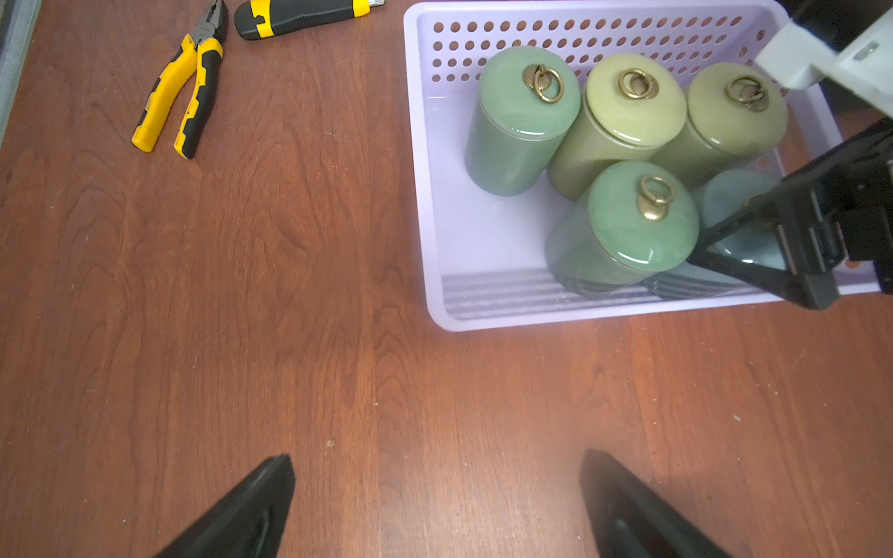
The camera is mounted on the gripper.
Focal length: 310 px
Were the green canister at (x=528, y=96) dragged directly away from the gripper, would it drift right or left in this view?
Right

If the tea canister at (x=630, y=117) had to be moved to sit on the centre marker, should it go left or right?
Left

